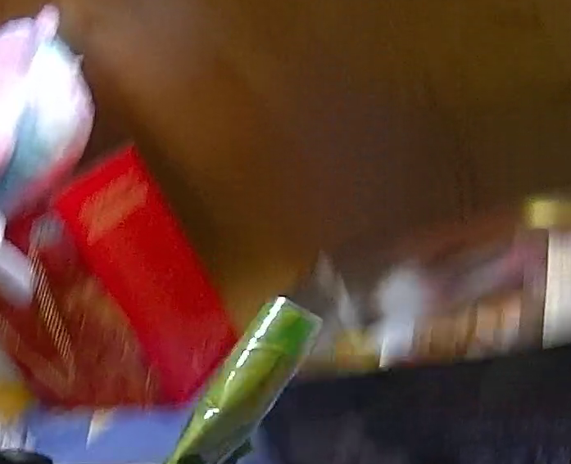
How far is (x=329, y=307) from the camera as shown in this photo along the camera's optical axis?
13.43 inches

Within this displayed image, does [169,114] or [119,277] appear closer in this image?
[119,277]

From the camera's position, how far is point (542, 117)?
377 millimetres

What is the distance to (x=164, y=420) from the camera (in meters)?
0.45

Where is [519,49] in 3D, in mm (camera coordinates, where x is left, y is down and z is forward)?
(-153, -121, 362)

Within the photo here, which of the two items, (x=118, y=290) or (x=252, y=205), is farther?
(x=252, y=205)

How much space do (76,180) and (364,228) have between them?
0.22 meters

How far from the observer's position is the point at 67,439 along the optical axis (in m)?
0.49

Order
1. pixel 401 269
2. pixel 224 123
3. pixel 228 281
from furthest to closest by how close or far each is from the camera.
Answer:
pixel 228 281 → pixel 224 123 → pixel 401 269

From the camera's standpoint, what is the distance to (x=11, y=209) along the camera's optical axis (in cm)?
43.3

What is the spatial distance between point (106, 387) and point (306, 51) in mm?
321

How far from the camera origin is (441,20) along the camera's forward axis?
0.37 meters

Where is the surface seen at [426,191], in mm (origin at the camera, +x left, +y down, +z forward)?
(-103, -32, 439)

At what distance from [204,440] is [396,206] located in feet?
1.13

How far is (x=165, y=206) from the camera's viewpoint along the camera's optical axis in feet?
1.66

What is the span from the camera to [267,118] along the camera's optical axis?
0.46 m

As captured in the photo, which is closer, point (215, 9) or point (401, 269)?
point (401, 269)

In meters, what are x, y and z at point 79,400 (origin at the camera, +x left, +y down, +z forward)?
(0.189, 0.154, 0.523)

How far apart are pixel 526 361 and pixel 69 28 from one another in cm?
44.6

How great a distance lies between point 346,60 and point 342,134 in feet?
0.19

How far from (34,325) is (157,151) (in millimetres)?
187

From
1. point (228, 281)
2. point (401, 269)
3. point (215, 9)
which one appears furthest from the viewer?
point (228, 281)

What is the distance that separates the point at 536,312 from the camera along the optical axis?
23.4 centimetres
